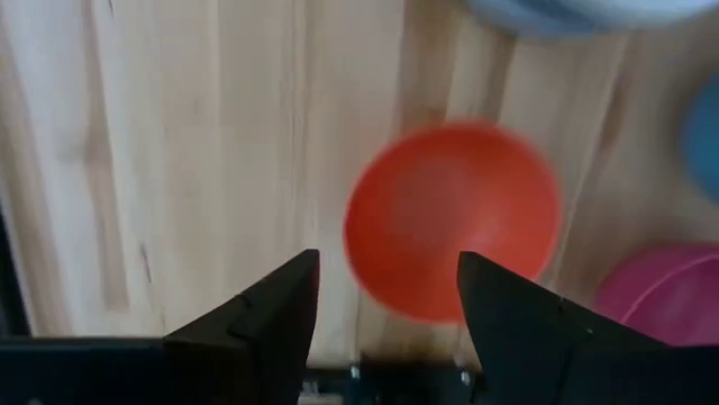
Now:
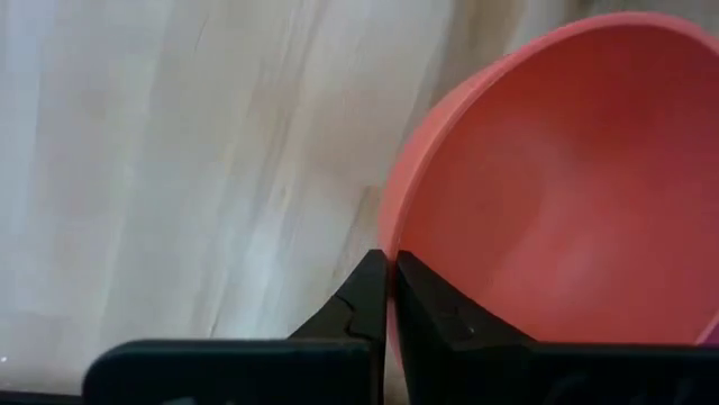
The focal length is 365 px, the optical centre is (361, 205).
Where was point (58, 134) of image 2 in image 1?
[180, 210]
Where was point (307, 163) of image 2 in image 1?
[324, 197]
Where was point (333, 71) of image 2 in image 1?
[326, 134]
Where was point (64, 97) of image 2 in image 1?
[179, 189]
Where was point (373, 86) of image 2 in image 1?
[356, 137]
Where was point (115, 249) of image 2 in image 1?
[222, 269]
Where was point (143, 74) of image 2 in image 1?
[215, 166]
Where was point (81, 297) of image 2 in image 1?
[211, 300]
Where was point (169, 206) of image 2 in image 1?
[246, 240]
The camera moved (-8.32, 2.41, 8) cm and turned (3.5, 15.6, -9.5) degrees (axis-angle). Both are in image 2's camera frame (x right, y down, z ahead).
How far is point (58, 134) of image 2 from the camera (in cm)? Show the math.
In image 1: (180, 210)
Lens distortion: small
With the camera's turn undone = (180, 210) rotated by (-3.5, -15.6, 9.5) degrees = (33, 190)
Parallax in y = 190 - 134 = 56 px
Pixels from centre = 190 - 205 = -15 px
Depth = (focal length * move down - pixels from centre * move ahead) / parallax = (365 * 2.41 - (-15) * 8) / 56 = (879.65 - (-120)) / 56 = 999.65 / 56 = 17.9 cm
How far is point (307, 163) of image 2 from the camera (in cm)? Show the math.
In image 1: (324, 197)
Lens distortion: small
With the camera's turn undone = (324, 197) rotated by (-3.5, -15.6, 9.5) degrees = (219, 204)
Parallax in x = 219 - 307 = -88 px
Pixels from centre = 219 - 361 = -142 px
Depth = (focal length * move right - pixels from centre * move ahead) / parallax = (365 * (-8.32) - (-142) * 8) / (-88) = (-3036.8 - (-1136)) / (-88) = -1900.8 / (-88) = 21.6 cm
